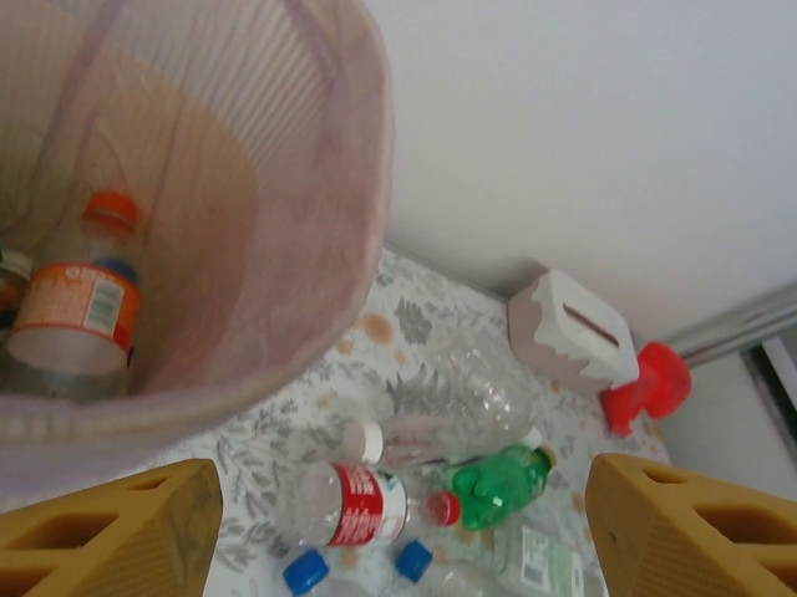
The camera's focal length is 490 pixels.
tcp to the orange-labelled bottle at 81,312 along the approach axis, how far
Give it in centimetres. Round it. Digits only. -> 16
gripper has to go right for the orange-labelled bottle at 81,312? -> no
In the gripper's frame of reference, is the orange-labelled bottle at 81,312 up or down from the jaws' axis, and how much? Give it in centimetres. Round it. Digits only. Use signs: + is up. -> -5
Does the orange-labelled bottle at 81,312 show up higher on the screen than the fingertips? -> yes
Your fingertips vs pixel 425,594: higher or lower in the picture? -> higher
